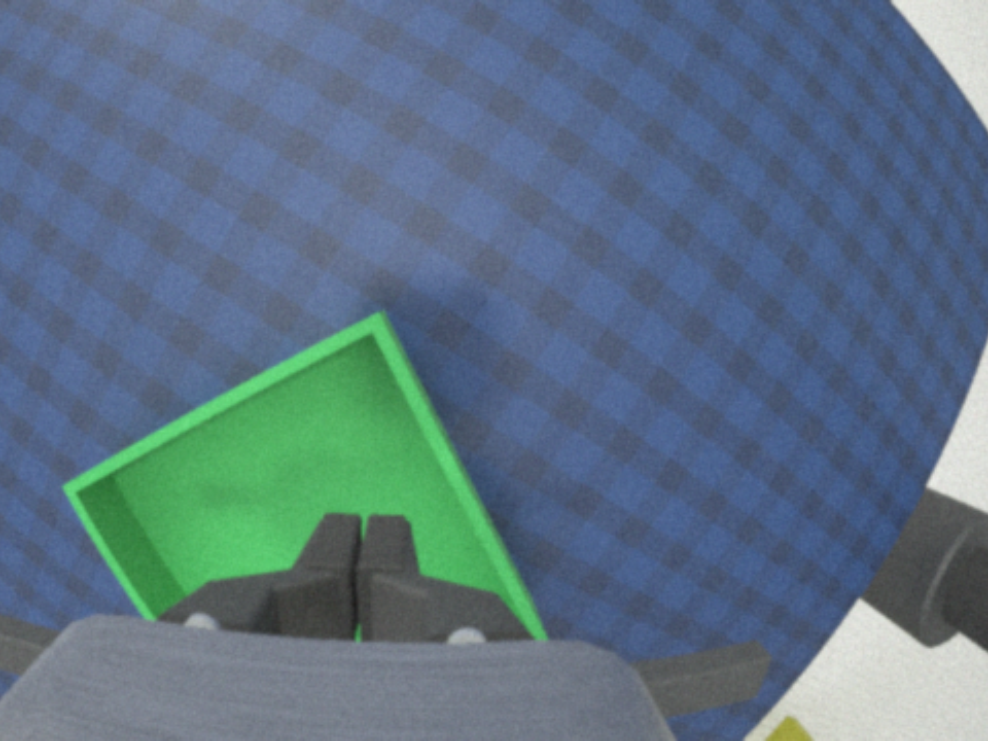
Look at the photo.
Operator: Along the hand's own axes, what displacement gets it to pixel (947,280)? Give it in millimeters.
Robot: 283 mm right, 75 mm up and 78 mm forward in the hand's frame.
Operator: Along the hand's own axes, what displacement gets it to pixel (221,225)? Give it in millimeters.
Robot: 57 mm left, 81 mm up and 76 mm forward in the hand's frame.
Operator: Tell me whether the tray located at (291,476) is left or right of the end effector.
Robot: The answer is left.
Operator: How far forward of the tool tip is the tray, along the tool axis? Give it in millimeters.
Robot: Around 72 mm to go.
